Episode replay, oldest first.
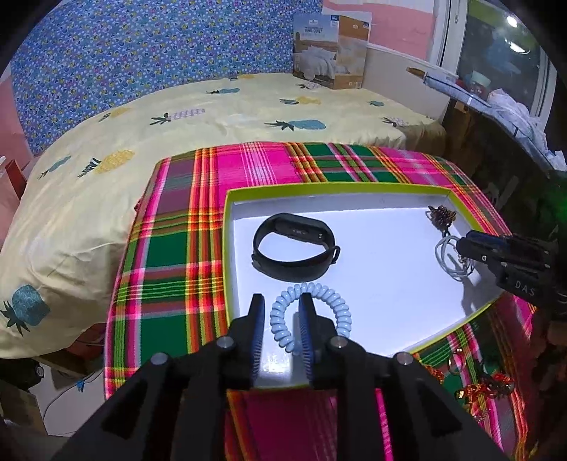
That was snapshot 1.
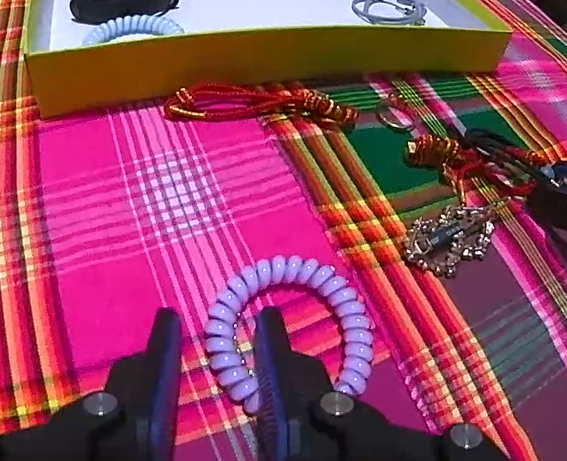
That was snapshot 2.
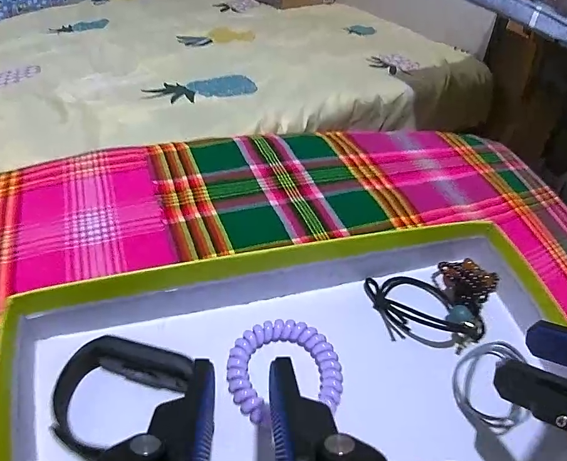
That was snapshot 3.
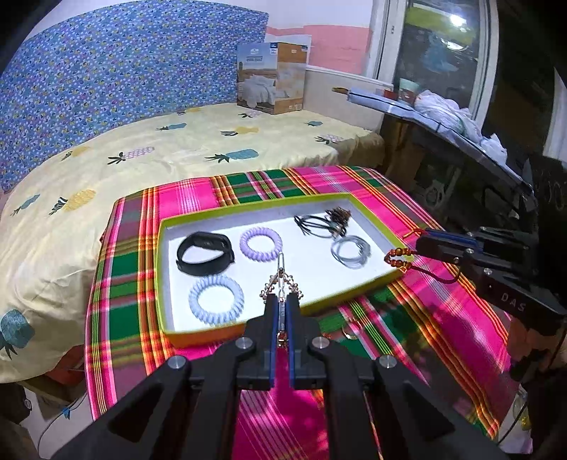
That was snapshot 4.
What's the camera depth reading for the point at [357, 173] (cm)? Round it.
46 centimeters
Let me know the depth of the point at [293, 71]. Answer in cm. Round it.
109 centimeters
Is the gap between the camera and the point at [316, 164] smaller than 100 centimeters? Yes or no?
yes
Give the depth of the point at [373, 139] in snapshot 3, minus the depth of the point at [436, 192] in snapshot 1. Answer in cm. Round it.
12 centimeters
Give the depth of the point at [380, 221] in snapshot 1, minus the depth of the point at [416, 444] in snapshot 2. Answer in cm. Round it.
13 centimeters
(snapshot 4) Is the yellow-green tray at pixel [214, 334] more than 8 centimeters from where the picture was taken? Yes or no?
yes
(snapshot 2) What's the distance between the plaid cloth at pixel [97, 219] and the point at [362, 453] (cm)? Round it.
12 centimeters
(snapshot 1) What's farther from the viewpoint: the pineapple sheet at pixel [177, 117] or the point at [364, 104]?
the point at [364, 104]
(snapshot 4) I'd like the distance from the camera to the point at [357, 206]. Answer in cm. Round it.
32 centimeters
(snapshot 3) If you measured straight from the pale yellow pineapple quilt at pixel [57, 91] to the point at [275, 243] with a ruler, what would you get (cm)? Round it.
51 centimeters
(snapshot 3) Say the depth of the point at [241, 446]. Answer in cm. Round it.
14 centimeters
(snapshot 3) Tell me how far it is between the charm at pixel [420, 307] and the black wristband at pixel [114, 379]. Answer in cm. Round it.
17 centimeters
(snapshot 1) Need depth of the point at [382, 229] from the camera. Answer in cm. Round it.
20 centimeters
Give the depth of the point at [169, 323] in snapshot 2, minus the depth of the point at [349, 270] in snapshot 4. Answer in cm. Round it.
-14 centimeters
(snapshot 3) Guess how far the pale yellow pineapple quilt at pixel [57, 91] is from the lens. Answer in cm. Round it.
51 centimeters
